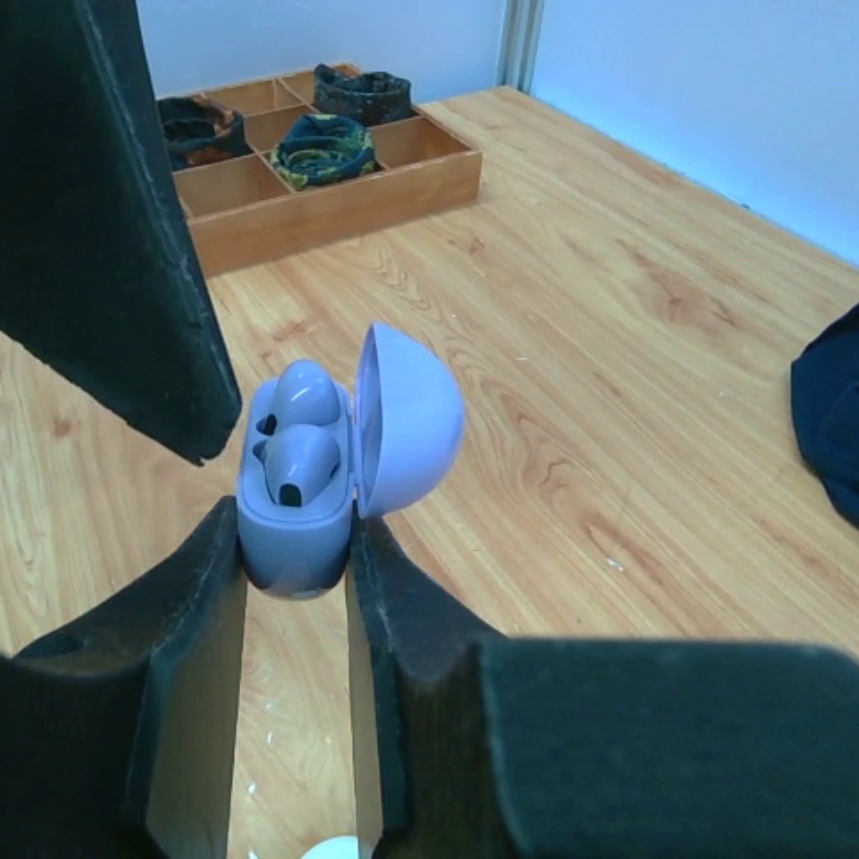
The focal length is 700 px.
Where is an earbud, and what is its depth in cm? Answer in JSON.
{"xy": [301, 455], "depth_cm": 12.1}
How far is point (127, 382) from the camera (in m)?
0.116
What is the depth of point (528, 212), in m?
0.613
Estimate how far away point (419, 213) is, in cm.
60.7
